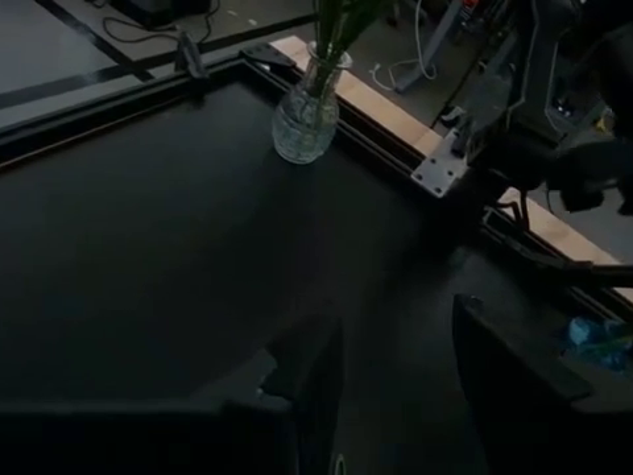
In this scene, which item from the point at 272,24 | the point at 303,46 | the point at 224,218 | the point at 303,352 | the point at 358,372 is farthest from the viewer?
the point at 272,24

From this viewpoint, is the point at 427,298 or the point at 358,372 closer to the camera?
the point at 358,372

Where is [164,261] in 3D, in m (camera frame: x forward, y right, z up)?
(0.389, -0.132, -0.022)

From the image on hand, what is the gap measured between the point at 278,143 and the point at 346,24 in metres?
0.160

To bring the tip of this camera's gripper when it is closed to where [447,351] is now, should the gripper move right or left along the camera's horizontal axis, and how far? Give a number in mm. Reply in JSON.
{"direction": "right", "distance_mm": 110}

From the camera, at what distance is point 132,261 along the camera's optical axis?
381mm

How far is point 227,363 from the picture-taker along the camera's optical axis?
34.7cm

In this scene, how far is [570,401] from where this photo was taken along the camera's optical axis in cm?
5.3

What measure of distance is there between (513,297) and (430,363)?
0.166m

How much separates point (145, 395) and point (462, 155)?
0.505m

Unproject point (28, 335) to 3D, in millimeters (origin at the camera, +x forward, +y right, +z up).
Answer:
(320, -201, -69)

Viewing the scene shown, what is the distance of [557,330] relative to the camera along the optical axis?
0.480m

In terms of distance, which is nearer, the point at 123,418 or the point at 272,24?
the point at 123,418

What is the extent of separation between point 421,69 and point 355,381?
2.678 m

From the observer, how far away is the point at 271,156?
52.4cm

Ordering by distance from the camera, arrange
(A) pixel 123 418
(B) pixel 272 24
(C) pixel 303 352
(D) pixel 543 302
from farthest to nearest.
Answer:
(B) pixel 272 24 → (D) pixel 543 302 → (C) pixel 303 352 → (A) pixel 123 418

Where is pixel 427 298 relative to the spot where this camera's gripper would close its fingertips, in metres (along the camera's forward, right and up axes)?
(0.345, 0.099, -0.046)

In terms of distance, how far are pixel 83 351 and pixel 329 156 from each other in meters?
0.352

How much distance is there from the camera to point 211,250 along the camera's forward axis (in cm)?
41.3

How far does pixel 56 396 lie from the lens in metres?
0.301

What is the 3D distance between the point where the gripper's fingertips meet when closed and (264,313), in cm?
29.0

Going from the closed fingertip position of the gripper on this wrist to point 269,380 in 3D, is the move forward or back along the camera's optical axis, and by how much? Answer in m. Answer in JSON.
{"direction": "back", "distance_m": 0.043}

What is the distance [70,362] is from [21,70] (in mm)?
1790

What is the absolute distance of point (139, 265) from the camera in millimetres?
381

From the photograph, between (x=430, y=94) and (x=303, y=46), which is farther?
(x=430, y=94)

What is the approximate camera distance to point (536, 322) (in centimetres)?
47.8

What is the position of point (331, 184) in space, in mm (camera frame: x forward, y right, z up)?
(525, 20, 65)
